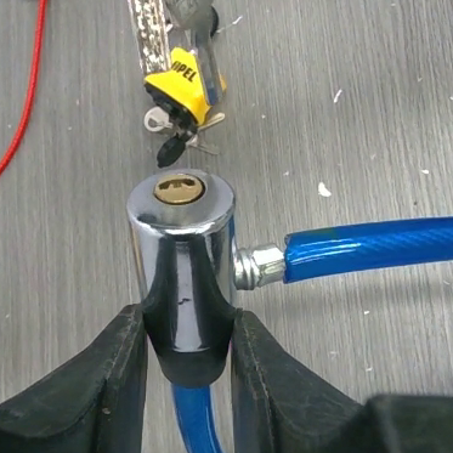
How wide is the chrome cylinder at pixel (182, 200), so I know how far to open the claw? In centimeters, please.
2.2 centimeters
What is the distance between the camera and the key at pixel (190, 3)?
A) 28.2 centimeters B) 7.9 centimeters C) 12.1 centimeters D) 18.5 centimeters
C
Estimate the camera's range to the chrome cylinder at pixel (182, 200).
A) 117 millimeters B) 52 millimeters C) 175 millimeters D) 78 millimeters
A
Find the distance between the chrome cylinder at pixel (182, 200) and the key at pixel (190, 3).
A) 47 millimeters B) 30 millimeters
A
